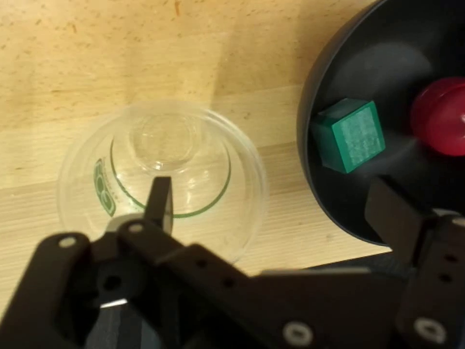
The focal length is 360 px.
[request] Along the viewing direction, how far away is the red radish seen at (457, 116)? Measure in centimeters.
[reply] The depth is 23.4 cm.
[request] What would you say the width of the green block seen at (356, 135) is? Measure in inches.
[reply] roughly 1.7 in
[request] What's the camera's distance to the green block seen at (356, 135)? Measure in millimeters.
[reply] Roughly 246 mm from the viewpoint.
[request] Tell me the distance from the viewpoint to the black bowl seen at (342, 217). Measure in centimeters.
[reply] Looks like 23.9 cm.
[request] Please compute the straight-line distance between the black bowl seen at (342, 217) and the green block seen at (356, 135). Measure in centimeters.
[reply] Just about 5.8 cm.
